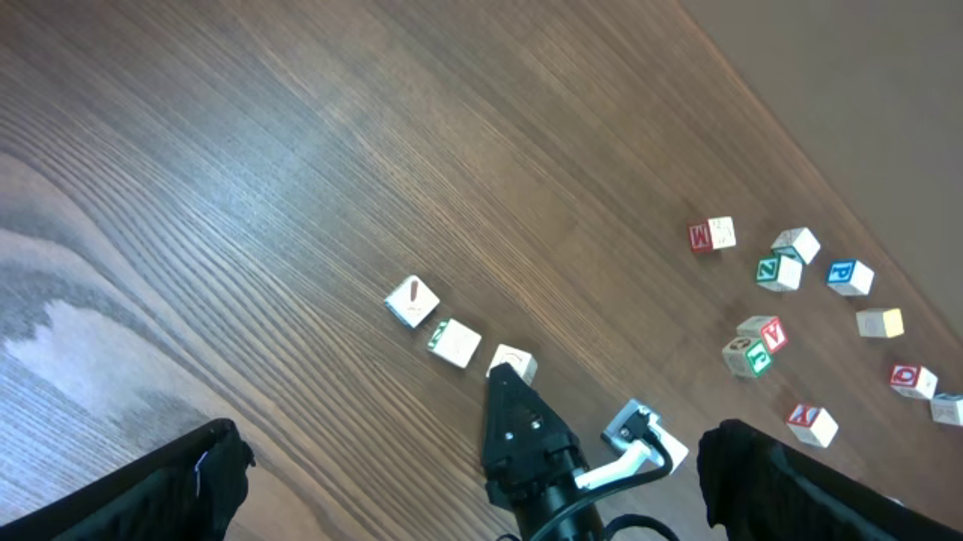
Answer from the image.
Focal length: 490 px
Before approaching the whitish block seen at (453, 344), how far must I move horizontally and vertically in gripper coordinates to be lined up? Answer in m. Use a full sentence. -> The alignment correction needed for the whitish block seen at (453, 344) in the gripper's own frame is 0.023 m left and 0.152 m down.
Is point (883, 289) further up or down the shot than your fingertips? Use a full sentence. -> In the shot, point (883, 289) appears further up.
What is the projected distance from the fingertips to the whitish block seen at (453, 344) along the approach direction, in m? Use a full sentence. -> The forward offset of the whitish block seen at (453, 344) from the gripper's fingertips along the tool axis is 0.254 m.
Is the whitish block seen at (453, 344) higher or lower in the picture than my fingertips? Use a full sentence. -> In the picture, the whitish block seen at (453, 344) appears higher than the fingertips.
